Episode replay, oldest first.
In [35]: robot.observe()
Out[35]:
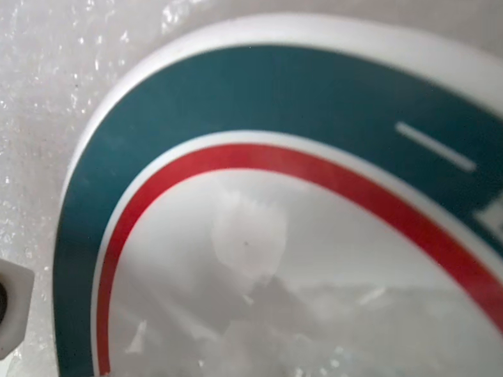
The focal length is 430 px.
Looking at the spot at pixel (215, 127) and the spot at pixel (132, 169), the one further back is the spot at pixel (132, 169).
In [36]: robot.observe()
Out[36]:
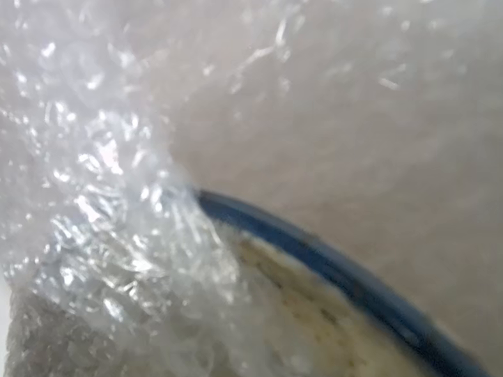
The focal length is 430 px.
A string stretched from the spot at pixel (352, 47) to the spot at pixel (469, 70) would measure 2 cm.
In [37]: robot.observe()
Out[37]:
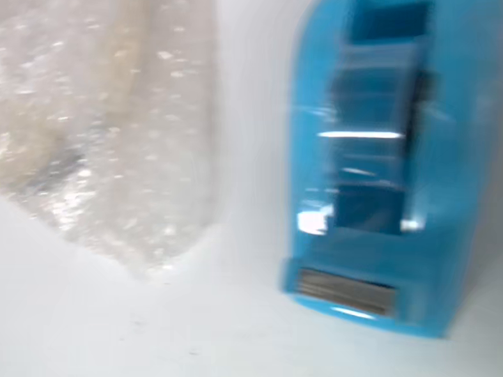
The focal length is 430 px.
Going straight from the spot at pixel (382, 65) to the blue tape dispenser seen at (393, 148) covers 2 cm.
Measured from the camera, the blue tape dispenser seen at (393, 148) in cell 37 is 13 cm away.
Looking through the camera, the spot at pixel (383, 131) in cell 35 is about 7 cm away.
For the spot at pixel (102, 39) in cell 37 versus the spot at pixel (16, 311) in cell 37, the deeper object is the spot at pixel (16, 311) in cell 37.
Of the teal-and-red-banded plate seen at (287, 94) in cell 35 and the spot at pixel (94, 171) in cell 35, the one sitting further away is the spot at pixel (94, 171) in cell 35.
